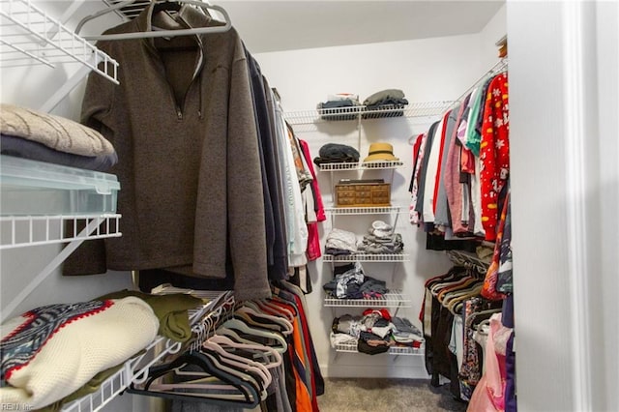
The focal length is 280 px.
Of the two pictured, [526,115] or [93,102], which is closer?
[526,115]

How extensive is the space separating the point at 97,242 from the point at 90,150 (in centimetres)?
44

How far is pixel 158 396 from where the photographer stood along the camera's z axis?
77 cm

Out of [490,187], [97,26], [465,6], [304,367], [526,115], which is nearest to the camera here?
[526,115]

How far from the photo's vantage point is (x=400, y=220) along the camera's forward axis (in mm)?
2229

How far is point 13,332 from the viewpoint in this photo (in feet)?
1.61

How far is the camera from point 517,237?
0.43m

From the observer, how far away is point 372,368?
7.23 feet

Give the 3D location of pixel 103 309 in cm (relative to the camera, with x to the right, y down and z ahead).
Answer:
(-45, 23, 62)

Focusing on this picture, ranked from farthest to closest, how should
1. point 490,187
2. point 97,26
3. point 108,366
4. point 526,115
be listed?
point 490,187, point 97,26, point 108,366, point 526,115

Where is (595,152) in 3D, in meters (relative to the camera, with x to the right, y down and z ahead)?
(0.31, -0.06, 0.31)

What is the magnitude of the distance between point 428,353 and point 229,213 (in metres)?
1.80

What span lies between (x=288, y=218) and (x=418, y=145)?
1.35 meters

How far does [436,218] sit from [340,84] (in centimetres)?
135

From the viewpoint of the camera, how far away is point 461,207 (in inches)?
53.0

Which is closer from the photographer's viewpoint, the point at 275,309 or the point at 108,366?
the point at 108,366

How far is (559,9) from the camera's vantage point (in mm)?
335

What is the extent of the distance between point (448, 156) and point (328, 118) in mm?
1010

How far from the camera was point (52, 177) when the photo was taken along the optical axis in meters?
0.43

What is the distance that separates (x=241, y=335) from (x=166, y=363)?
0.31m

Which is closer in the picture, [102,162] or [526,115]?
[526,115]

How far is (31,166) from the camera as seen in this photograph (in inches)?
15.7

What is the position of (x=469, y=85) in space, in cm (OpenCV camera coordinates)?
(123, -92, 217)
